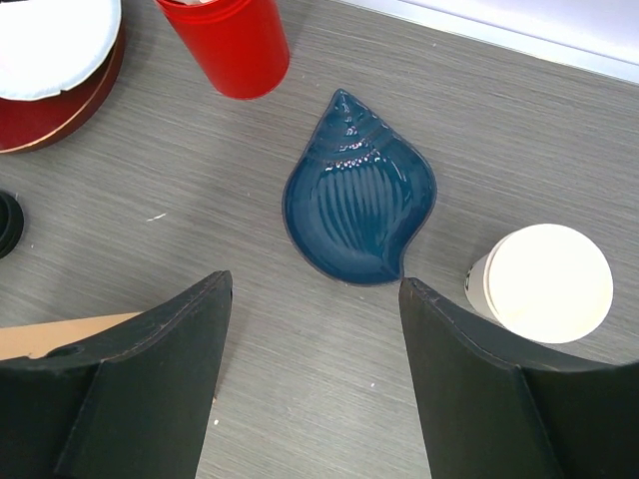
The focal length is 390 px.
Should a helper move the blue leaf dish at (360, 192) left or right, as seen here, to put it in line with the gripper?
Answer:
left
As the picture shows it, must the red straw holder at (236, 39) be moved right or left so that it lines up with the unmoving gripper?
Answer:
right
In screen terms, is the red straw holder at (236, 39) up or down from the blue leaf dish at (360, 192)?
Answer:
up
